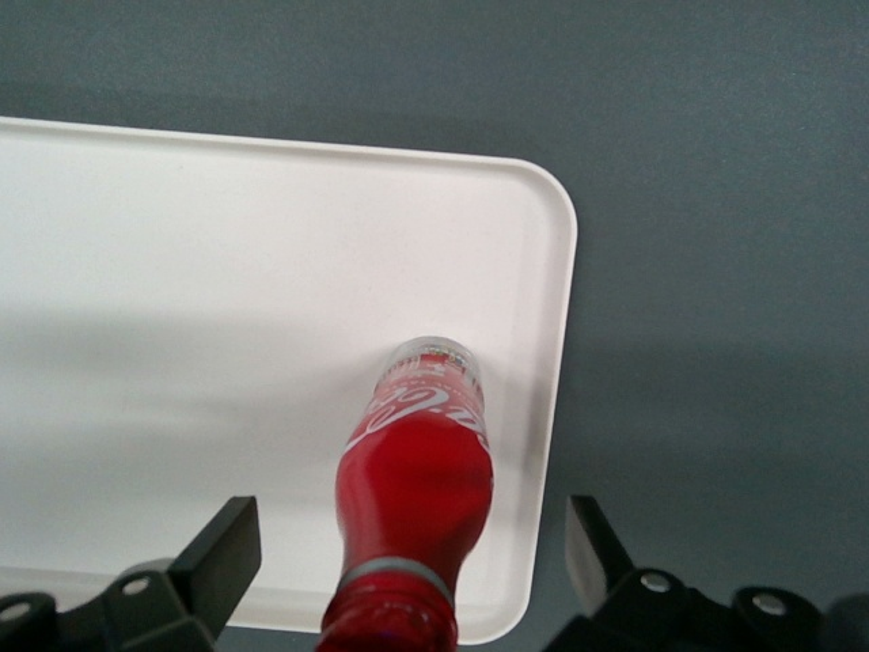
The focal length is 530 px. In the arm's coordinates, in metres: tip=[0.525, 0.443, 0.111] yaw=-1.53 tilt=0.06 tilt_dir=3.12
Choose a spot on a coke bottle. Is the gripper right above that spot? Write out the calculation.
Coke bottle: at (416, 510)
Where the gripper would land: (424, 383)
Offset right in the image ≈ 0.003 m
Offset up in the image ≈ 0.011 m, after correcting for the viewing angle (in raw pixels, the point is below the landing spot)
Image right, in the arm's axes = (cos(yaw), sin(yaw)) = (cos(-1.53), sin(-1.53)) = (0.041, -0.999)
Image up, in the arm's axes = (-sin(yaw), cos(yaw)) = (0.999, 0.041)
Move = offset right × image right + offset up × image up = 0.003 × (0.041, -0.999) + 0.011 × (0.999, 0.041) = (0.011, -0.003) m
Target = tip + move = (0.525, 0.443) + (0.011, -0.003) = (0.536, 0.440) m
Distance to move = √(0.011² + (-0.003)²) = 0.011 m
Lined up (within 0.02 m)? 0.011 < 0.02, so yes
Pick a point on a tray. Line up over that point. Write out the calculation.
Tray: at (163, 272)
Where the gripper would land: (424, 383)
Offset right in the image ≈ -0.133 m
Offset up in the image ≈ 0.061 m
Image right, in the arm's axes = (cos(yaw), sin(yaw)) = (cos(-1.53), sin(-1.53)) = (0.041, -0.999)
Image up, in the arm's axes = (-sin(yaw), cos(yaw)) = (0.999, 0.041)
Move = offset right × image right + offset up × image up = -0.133 × (0.041, -0.999) + 0.061 × (0.999, 0.041) = (0.055, 0.135) m
Target = tip + move = (0.525, 0.443) + (0.055, 0.135) = (0.580, 0.578) m
Distance to move = √(0.055² + 0.135²) = 0.146 m
Already lined up (within 0.02 m)? 0.146 ≥ 0.02, so no
